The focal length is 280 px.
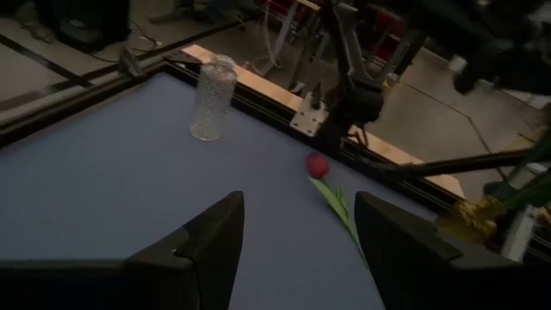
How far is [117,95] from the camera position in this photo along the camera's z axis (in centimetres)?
46.7

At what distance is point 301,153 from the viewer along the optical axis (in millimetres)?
536

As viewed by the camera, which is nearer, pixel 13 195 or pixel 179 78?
pixel 13 195

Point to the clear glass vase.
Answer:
(211, 98)

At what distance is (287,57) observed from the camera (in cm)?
322.2

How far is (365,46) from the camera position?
322.5 centimetres

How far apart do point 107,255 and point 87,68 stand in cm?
202.9

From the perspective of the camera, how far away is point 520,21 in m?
0.319

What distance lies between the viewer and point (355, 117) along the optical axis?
50.8 centimetres

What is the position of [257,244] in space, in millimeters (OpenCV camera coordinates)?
(-25, 111, 358)

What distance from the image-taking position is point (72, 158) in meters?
0.351

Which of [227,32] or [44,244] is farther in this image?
[227,32]

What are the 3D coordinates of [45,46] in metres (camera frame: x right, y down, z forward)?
(-1.562, -0.750, 1.855)

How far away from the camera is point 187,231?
2.84 inches

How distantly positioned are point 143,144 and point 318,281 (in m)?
0.312

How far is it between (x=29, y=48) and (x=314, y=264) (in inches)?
91.47

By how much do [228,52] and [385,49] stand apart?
181.6cm

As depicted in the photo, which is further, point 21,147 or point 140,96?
point 140,96
